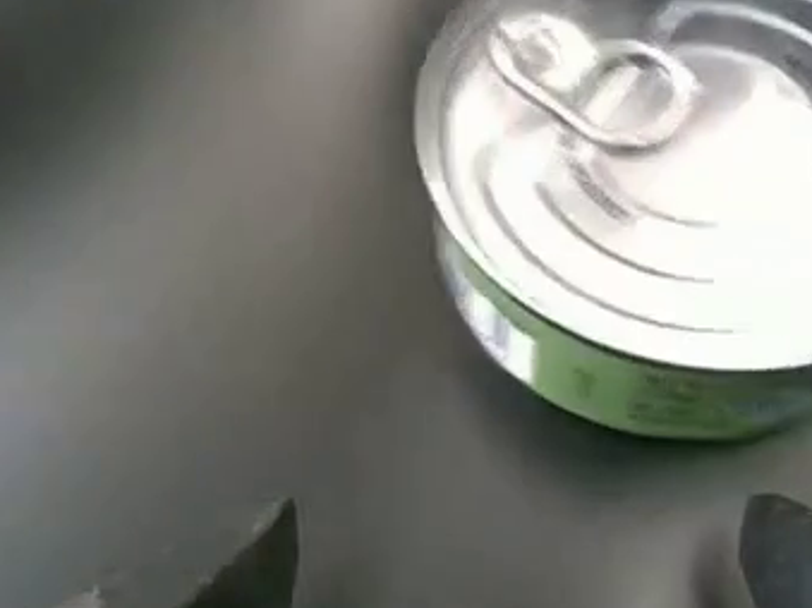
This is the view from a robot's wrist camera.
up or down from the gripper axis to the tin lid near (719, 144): up
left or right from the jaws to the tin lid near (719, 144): right
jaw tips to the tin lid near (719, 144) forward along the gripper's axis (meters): 0.024
